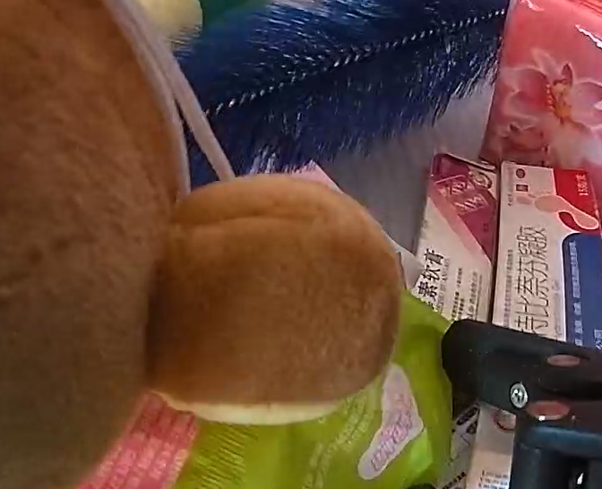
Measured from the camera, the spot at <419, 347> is 12.7 centimeters away.
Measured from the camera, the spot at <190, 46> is 16.4 centimeters away.
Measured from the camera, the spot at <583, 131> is 19.8 centimeters away.
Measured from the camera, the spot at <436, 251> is 18.2 centimeters away.
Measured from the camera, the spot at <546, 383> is 10.2 centimeters away.
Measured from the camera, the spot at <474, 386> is 12.3 centimeters away.
